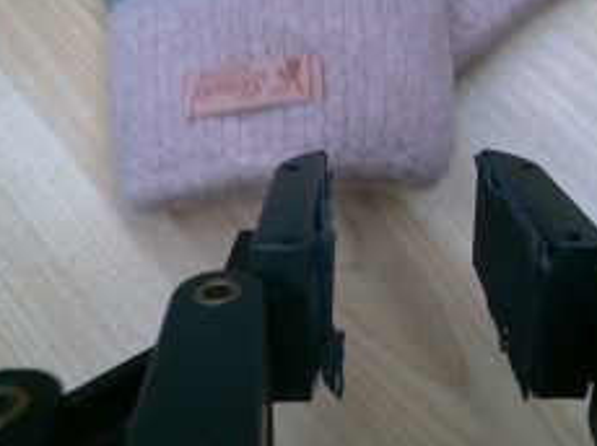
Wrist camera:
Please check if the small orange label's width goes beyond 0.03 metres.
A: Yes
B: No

B

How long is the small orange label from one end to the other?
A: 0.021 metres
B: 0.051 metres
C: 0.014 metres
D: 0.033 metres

D

